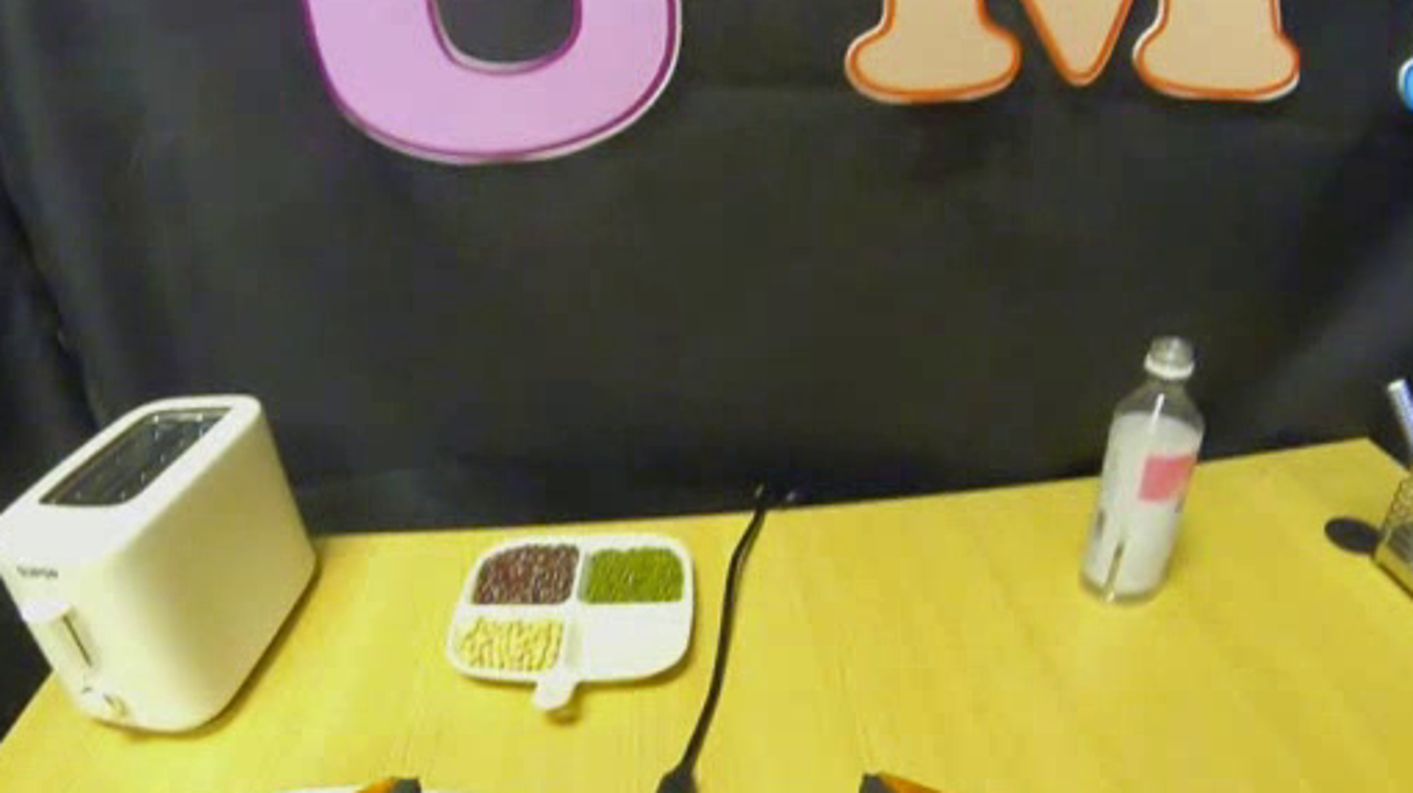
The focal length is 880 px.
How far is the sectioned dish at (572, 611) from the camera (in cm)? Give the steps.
Real span ≈ 15.6 cm
Edge pixels: (449, 627), (689, 617)
Span in the image = sqrt((689 - 449)^2 + (627 - 617)^2) = 240 px
Distance = focal length * real span / span in the image = 880 * 15.6 / 240 = 57.2 cm
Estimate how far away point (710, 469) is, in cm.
70.0
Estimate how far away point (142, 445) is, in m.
0.54
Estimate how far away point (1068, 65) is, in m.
0.51
